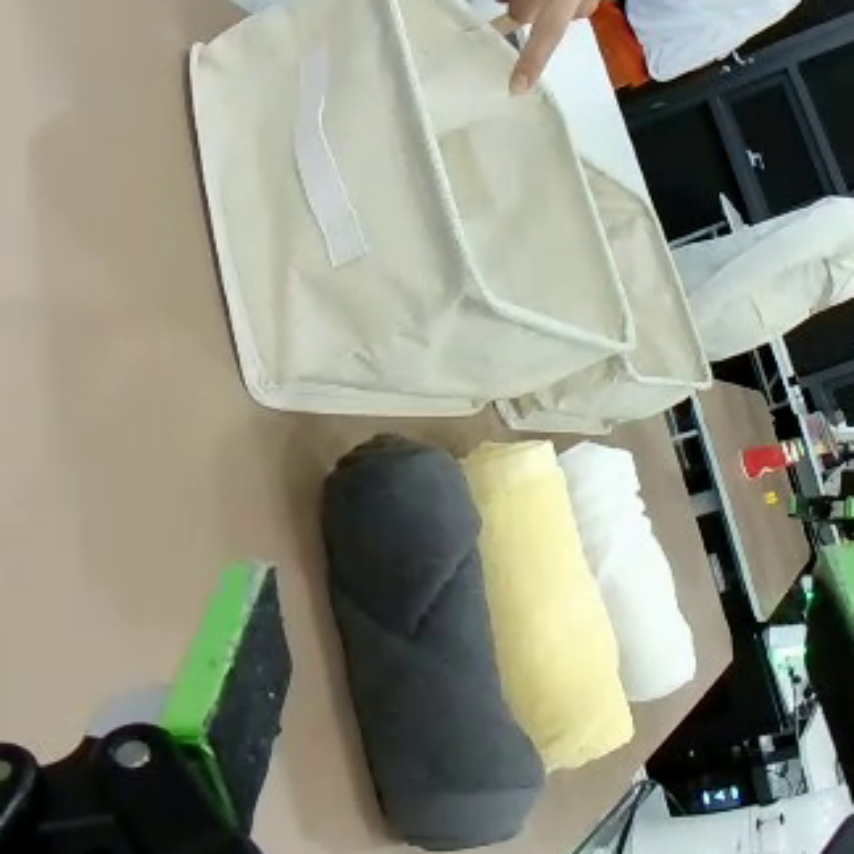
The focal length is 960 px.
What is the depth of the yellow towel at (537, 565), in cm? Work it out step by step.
True size: about 20.9 cm
Edge pixels: (510, 444), (581, 763)
Size in pixels = sqrt((581 - 510)^2 + (763 - 444)^2) = 327 px
Distance = focal length * true size / size in pixels = 960 * 20.9 / 327 = 61.4 cm
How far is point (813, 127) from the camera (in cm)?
413.6
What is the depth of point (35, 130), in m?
0.382
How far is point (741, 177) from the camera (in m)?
4.248
